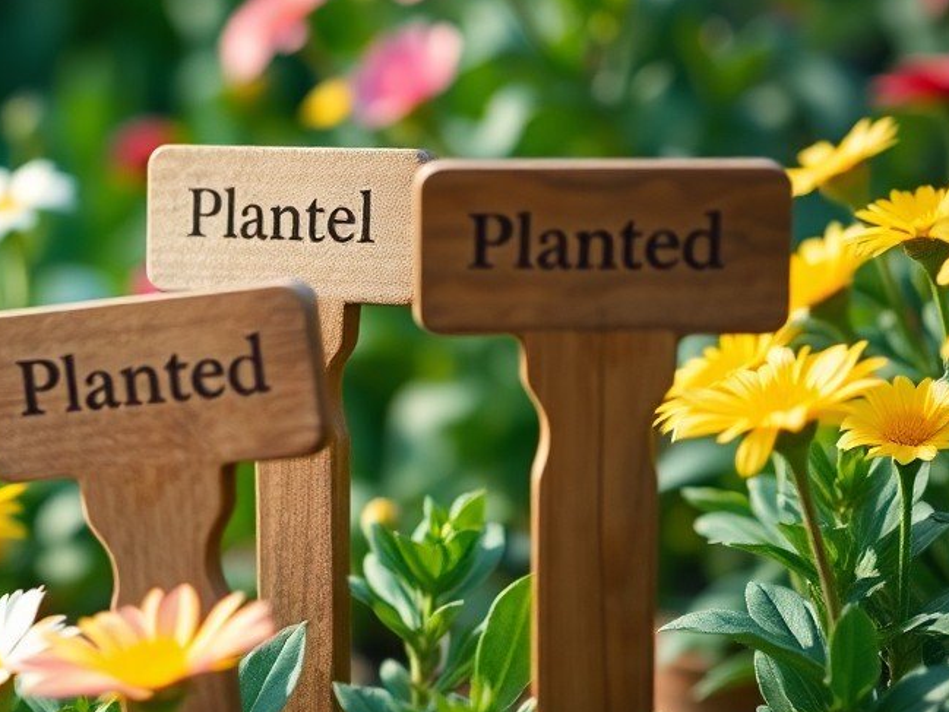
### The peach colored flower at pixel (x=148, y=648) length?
52 millimetres

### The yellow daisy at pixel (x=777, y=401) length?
47 millimetres

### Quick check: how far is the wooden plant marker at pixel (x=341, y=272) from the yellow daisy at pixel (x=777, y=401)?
110 millimetres

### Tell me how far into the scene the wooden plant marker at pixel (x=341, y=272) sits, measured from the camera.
594 millimetres

